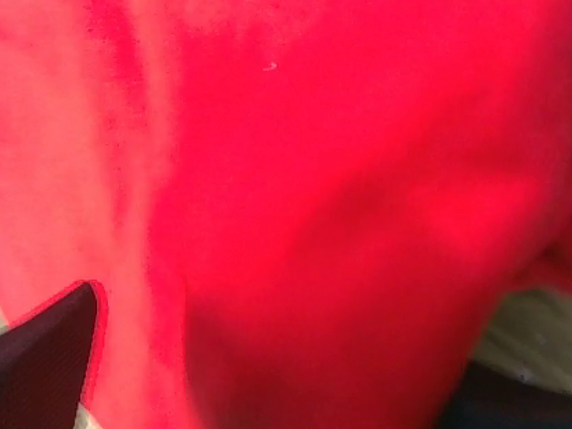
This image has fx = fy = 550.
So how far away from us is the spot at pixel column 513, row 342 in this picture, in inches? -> Roughly 4.8 inches from the viewpoint.
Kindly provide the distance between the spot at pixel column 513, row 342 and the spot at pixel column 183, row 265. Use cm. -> Around 7.9 centimetres.
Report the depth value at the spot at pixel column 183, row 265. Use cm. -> 13.9 centimetres.
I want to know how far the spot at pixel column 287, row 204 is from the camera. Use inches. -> The depth is 4.3 inches.
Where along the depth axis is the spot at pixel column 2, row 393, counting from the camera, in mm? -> It's 82 millimetres away.
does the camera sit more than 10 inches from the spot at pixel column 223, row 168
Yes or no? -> No
